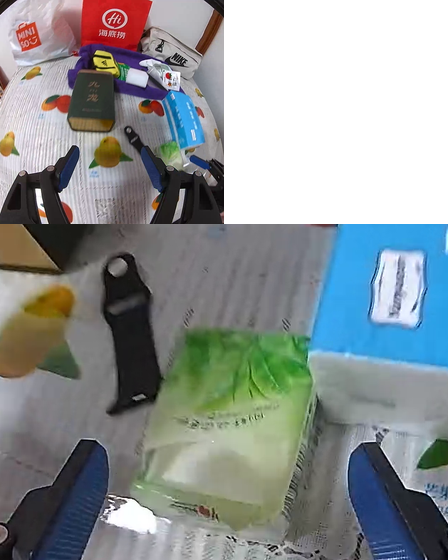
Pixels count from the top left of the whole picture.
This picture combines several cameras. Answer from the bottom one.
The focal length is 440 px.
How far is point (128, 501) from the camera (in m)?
0.167
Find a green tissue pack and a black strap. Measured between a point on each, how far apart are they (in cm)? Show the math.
Green tissue pack: pixel (230, 421), depth ≈ 14.9 cm
Black strap: pixel (131, 336), depth ≈ 21.2 cm
Offset in the image plane ≈ 5.7 cm
Depth offset = 21.2 - 14.9 = 6.3 cm
Distance = √(offset in the image plane² + depth offset²) = √(5.7² + 6.3²) = 8.5 cm
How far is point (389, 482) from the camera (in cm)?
9.3
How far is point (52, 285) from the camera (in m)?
0.249
